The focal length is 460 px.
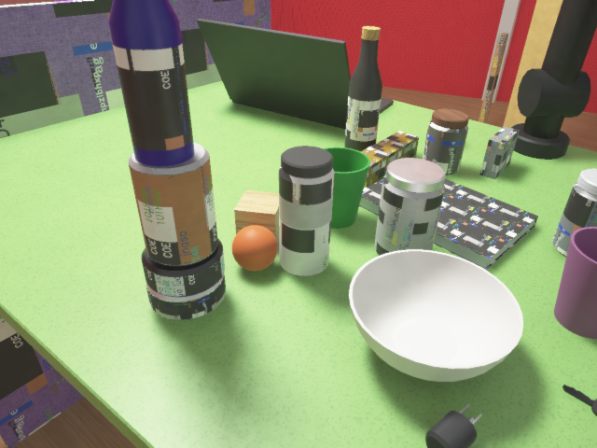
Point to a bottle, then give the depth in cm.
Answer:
(365, 94), 79.2 cm

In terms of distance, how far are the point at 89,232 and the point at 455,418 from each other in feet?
1.712

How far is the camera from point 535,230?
0.667 m

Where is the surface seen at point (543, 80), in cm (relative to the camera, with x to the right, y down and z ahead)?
(45.8, -26.8, 82.5)

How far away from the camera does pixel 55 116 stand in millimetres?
976

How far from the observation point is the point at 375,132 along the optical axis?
0.841 m

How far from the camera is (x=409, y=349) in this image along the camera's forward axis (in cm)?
46.6

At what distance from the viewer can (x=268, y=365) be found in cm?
45.4

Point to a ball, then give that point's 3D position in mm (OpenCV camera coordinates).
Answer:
(255, 247), at (-51, 28, 544)

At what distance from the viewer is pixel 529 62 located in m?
2.115

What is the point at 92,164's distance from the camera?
824 millimetres

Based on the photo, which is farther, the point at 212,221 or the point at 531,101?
the point at 531,101

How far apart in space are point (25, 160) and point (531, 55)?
2.142m

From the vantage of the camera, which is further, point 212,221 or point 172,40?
point 212,221

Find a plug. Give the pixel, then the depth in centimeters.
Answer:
[453,431], 36.5 centimeters

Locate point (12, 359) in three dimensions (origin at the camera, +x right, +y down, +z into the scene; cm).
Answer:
(-66.2, 31.5, 110.0)

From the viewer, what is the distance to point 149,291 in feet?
1.634

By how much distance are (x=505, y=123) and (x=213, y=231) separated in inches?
87.77

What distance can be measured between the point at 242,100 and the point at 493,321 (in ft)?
2.707

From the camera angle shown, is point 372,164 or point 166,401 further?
point 372,164
